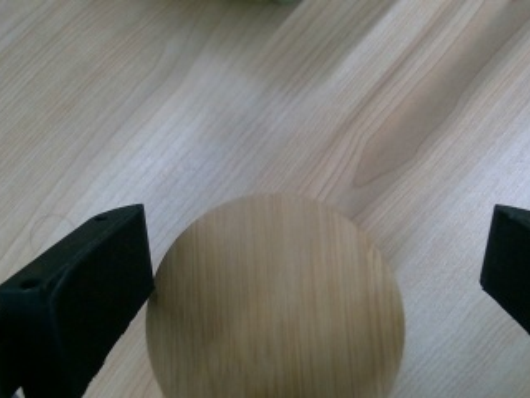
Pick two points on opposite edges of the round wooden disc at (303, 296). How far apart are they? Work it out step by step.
Physical size ≈ 6.4 cm
Endpoints: (153, 296), (398, 296)
Size in the image = 398 - 153 = 245 px
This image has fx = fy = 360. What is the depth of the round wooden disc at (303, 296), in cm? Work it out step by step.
Depth = focal length * physical size / size in the image = 360 * 6.4 / 245 = 9.4 cm
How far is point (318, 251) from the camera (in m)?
0.095
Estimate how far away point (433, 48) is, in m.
0.187
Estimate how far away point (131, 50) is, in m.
0.202
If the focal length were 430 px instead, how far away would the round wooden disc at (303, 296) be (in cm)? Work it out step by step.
Depth = focal length * physical size / size in the image = 430 * 6.4 / 245 = 11.2 cm
